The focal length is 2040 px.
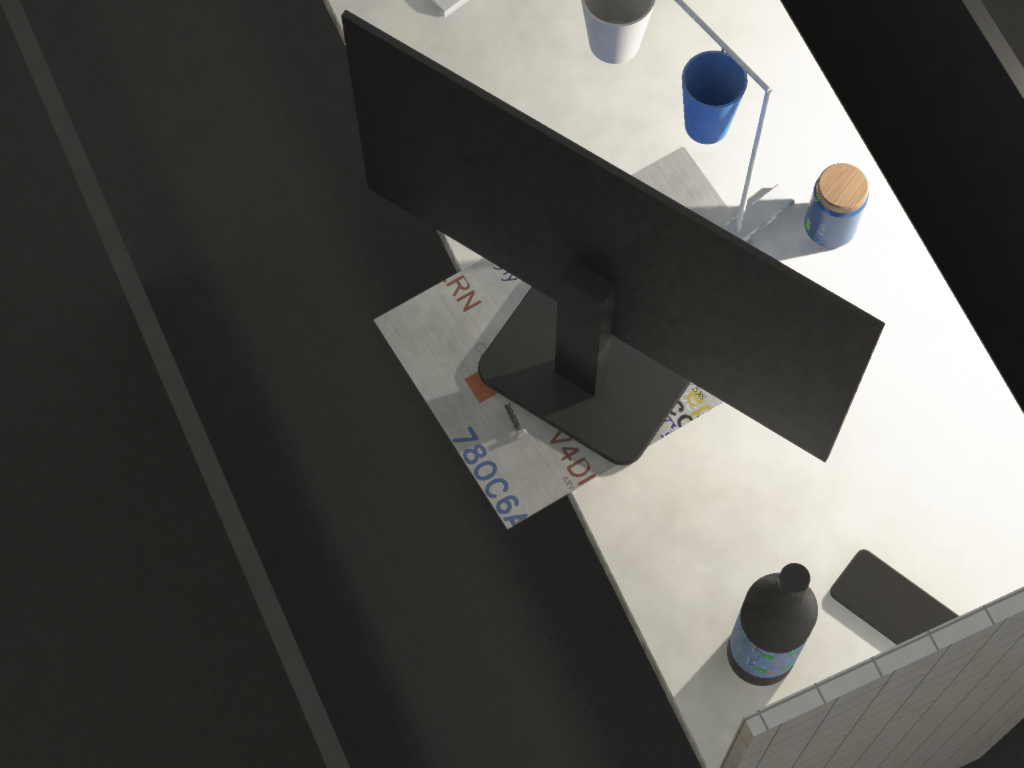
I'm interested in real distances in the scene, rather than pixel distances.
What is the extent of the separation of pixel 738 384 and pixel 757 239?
347 mm

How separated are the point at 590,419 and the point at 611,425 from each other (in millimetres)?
25

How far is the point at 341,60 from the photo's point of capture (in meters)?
3.541

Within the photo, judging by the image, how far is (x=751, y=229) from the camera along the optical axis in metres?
2.426

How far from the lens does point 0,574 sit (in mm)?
3209

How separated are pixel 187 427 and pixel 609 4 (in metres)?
0.659

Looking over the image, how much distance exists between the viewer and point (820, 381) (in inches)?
79.14

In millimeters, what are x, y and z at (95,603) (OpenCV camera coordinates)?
(-652, 344, 3191)

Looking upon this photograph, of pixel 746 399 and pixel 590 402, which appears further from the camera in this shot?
pixel 590 402

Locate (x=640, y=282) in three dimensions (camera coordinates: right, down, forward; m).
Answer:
(0.130, -0.103, 2.069)

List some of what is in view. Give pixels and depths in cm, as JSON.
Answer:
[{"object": "phone", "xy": [887, 599], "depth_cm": 226.6}, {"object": "cup", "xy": [712, 89], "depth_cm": 220.2}]

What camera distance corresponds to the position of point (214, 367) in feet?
10.939

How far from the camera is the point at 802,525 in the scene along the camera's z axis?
2.306 metres

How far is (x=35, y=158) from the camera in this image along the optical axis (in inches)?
136.81

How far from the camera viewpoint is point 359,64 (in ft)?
6.657

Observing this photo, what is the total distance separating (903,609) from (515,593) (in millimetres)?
1029

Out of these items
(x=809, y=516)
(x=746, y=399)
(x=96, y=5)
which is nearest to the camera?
(x=746, y=399)

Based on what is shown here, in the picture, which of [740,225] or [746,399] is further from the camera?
[740,225]
